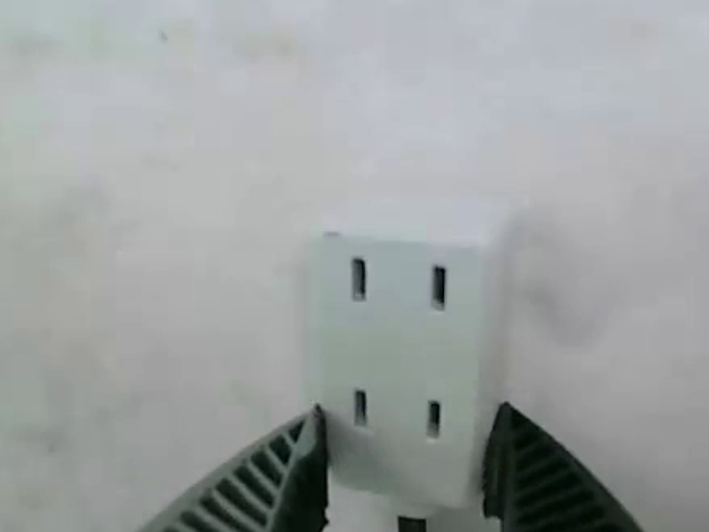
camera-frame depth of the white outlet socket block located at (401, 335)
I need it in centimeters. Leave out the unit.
11.7
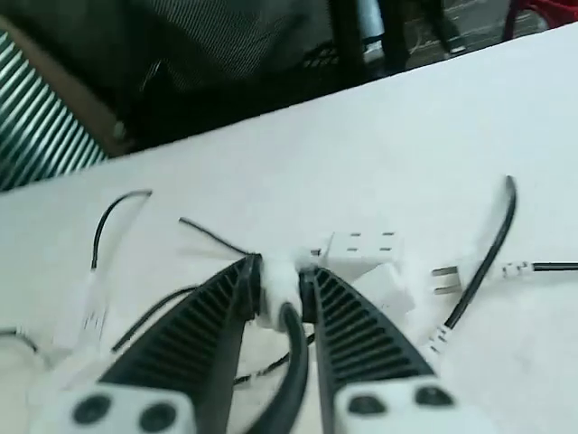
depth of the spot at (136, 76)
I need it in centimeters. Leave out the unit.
61.0
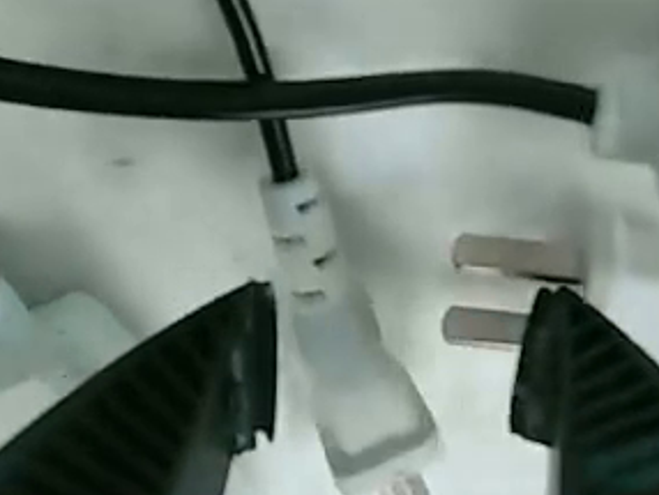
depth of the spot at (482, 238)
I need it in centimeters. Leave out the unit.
13.9
